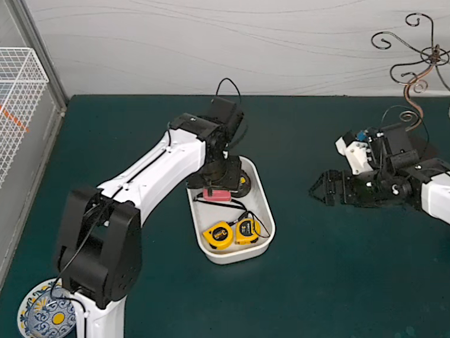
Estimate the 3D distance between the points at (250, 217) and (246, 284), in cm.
14.4
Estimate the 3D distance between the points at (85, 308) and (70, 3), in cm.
74.5
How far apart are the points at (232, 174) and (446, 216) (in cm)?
38.9
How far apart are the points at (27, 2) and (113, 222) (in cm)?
75.7
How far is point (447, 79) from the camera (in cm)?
81.8
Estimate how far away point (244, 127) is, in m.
0.81
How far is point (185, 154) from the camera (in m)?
0.62
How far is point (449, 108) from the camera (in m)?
0.97
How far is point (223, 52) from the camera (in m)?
1.14
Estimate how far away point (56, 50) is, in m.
1.13
